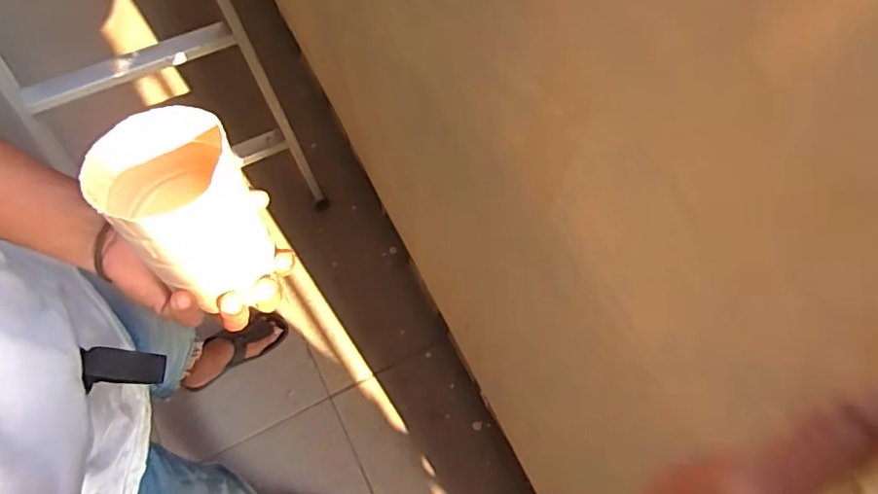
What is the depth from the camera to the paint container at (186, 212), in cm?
38.5
